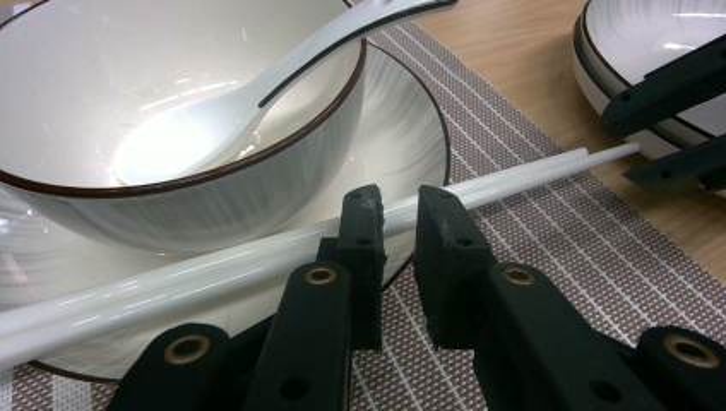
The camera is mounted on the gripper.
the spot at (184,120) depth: 149mm
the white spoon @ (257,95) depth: 125mm
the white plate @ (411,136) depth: 164mm
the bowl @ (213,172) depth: 80mm
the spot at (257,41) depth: 152mm
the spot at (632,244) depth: 153mm
